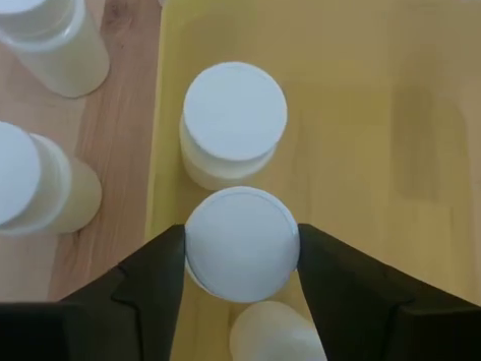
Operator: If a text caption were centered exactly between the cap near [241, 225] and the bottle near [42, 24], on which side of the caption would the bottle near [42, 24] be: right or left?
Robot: left
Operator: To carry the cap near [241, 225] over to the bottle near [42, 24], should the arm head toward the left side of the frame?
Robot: yes
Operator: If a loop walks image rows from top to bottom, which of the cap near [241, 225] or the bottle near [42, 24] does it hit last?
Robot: the cap
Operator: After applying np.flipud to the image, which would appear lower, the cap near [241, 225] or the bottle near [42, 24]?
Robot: the bottle
